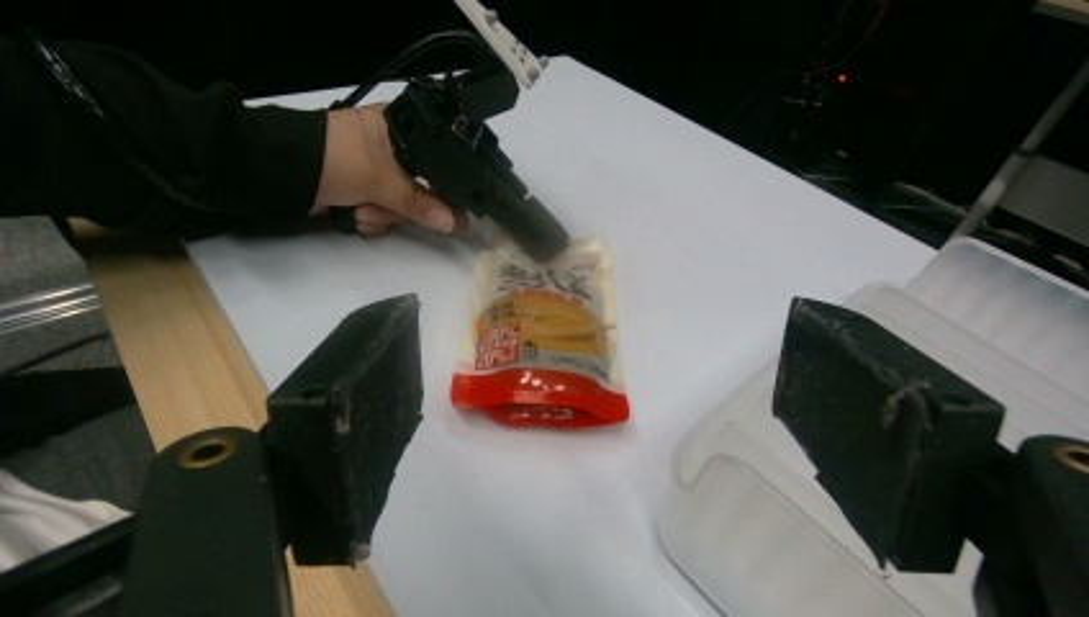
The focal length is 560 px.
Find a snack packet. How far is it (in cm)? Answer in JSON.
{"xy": [538, 358], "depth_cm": 29.1}
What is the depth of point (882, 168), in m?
1.966
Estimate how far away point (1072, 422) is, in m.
0.251
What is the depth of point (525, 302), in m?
0.325
